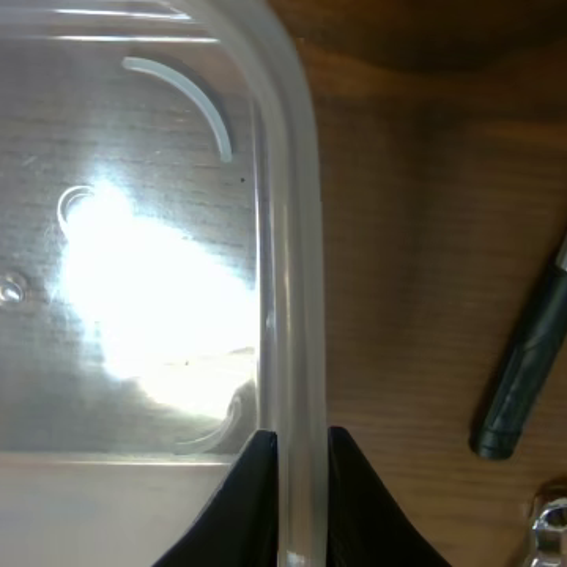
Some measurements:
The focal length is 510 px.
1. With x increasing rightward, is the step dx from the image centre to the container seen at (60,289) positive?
no
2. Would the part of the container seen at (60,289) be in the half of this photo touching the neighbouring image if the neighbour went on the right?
no
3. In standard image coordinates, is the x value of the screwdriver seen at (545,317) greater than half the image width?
yes
